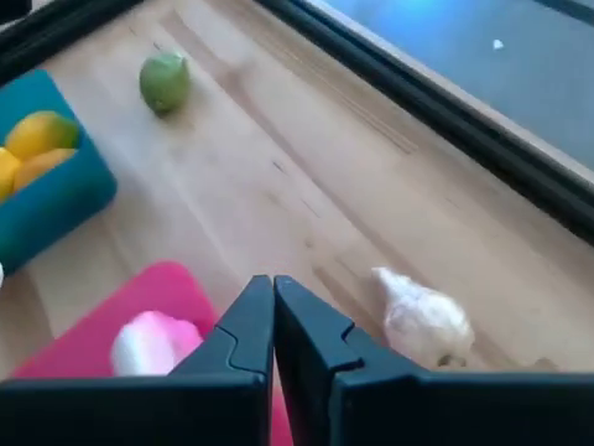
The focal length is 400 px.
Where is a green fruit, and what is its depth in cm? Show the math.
Pixel: (163, 82)
Endpoints: (160, 53), (170, 114)
Size in the image = √((170 − 160)² + (114 − 53)²) = 62 px
Real size ≈ 5.4 cm
Depth = focal length × real size / size in the image = 400 × 5.4 / 62 = 34.8 cm
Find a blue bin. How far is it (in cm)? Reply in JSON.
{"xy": [48, 203], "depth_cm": 30.0}
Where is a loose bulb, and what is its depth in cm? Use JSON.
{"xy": [425, 317], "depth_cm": 20.6}
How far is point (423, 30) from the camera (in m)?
1.55
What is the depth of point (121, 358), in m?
0.21
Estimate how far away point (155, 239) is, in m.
0.31
